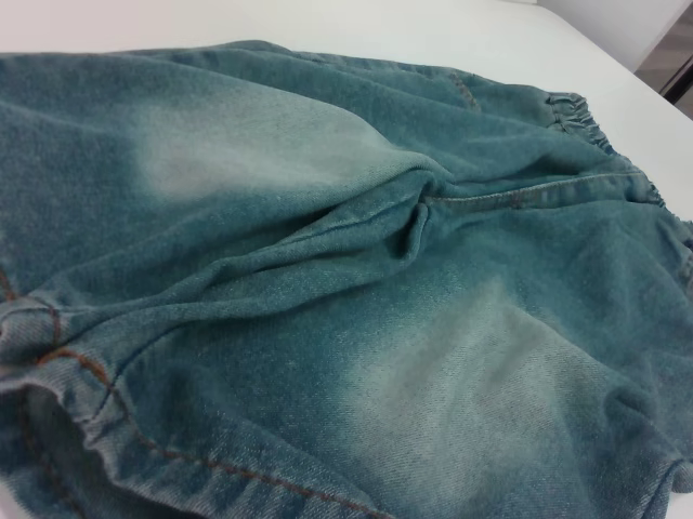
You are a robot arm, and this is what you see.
From where the picture was taken, pixel <265, 294> is about 9.9 inches away.
Of pixel <16, 69> and pixel <584, 129>, the camera is farther from pixel <584, 129>.
With pixel <139, 163> set to zero depth, pixel <579, 175> sits at 5.8 inches.
The image puts pixel <569, 199> at a depth of 16.6 inches.
